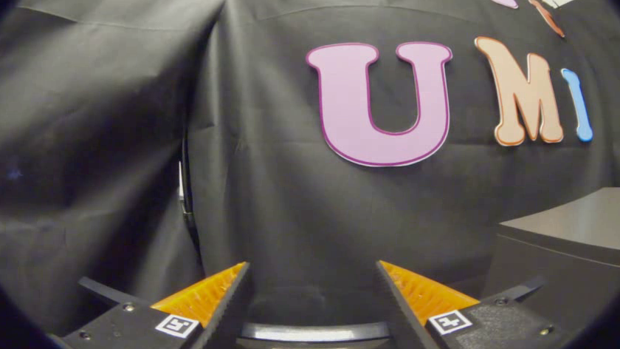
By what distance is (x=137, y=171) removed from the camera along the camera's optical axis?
0.319 metres

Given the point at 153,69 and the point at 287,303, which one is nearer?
the point at 153,69

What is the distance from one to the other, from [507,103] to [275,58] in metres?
0.480

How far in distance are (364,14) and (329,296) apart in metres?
0.631

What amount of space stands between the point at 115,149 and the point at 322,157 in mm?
336

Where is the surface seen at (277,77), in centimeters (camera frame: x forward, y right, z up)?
(40.3, -6.0, 20.1)

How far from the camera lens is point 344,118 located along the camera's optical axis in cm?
39.3

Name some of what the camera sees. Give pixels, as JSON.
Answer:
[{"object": "washing machine", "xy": [314, 343]}, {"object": "grey box-shaped bench", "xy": [579, 238]}]

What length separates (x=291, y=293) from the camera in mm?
387

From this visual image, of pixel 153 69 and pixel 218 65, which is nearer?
pixel 153 69

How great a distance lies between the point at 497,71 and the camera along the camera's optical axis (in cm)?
35.1

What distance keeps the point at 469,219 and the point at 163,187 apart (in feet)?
1.812

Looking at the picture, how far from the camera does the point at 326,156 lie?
39.3 centimetres

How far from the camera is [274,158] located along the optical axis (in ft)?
1.305

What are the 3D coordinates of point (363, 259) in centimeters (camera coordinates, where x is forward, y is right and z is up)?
(37.6, 8.8, -16.5)

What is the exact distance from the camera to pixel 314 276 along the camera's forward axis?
38.3 cm

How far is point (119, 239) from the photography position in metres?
0.274
